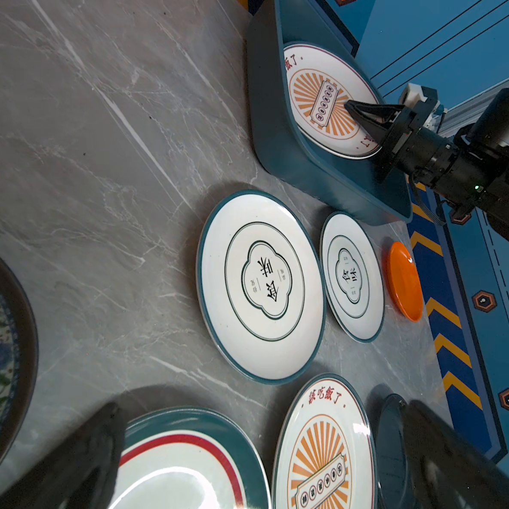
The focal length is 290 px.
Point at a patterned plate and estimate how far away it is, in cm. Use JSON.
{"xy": [322, 81], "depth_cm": 40.1}
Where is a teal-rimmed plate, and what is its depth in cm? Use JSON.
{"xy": [262, 298], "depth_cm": 29.8}
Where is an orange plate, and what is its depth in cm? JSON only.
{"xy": [402, 273], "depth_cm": 59.7}
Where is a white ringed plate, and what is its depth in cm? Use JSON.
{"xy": [350, 266], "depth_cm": 45.2}
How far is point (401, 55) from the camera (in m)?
0.545
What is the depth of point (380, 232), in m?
0.585
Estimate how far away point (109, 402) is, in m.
0.182
